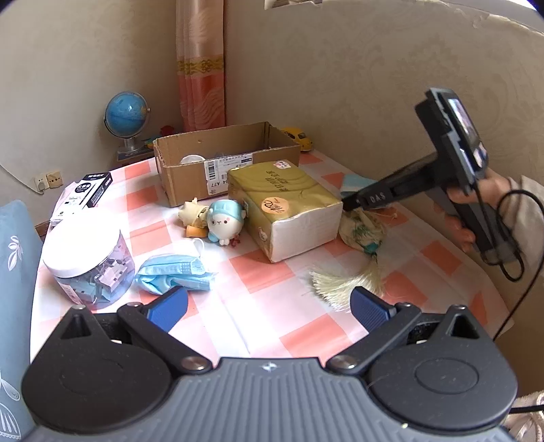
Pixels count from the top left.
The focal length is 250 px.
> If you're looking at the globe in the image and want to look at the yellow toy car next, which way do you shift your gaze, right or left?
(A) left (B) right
(B) right
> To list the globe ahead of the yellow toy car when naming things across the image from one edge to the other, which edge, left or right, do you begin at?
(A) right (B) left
(B) left
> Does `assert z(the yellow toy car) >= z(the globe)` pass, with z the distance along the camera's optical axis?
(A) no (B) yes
(A) no
